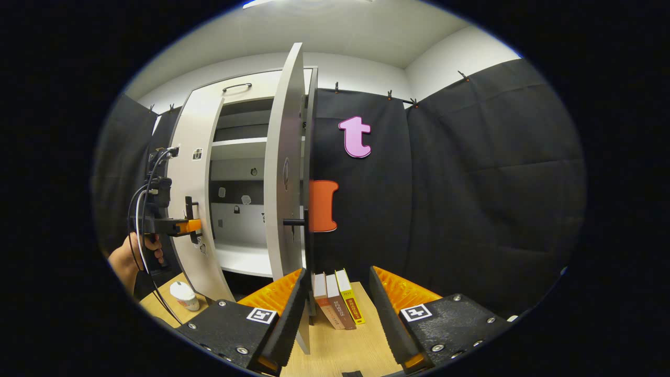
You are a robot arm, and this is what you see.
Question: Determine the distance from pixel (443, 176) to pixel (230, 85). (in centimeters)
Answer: Roughly 109 centimeters.

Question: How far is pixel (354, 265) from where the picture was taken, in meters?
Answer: Roughly 0.93 meters.

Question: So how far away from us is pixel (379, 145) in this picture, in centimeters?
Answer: Roughly 94 centimeters.

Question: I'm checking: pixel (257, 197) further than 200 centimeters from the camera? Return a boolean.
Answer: False

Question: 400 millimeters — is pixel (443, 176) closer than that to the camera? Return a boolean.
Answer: False

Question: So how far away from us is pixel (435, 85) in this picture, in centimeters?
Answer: Roughly 118 centimeters.

